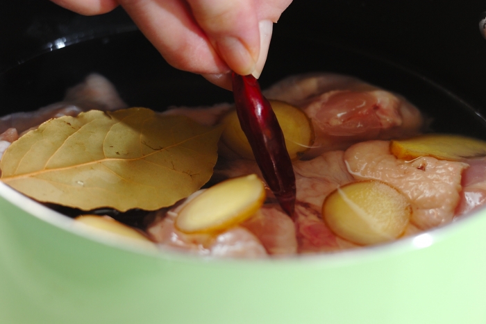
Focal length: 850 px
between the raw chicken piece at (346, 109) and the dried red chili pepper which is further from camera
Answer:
raw chicken piece
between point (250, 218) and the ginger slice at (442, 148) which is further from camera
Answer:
ginger slice at (442, 148)
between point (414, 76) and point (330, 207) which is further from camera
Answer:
point (414, 76)
